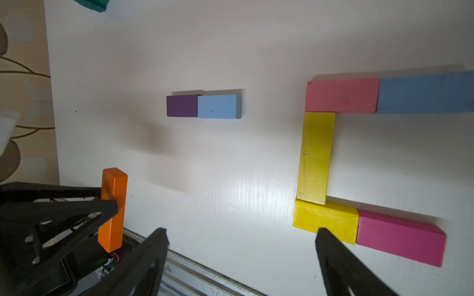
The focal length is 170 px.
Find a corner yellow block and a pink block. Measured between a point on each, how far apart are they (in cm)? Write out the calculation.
Corner yellow block: at (325, 220), depth ≈ 17.4 cm
Pink block: at (342, 95), depth ≈ 15.9 cm
Difference in the image plane ≈ 11.9 cm
Depth difference = 17.4 − 15.9 = 1.5 cm
Straight-line distance = √(difference in the image plane² + depth difference²) = √(11.9² + 1.5²) = 12.0 cm
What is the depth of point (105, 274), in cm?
33.3
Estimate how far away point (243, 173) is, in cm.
22.3
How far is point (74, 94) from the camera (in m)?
0.391
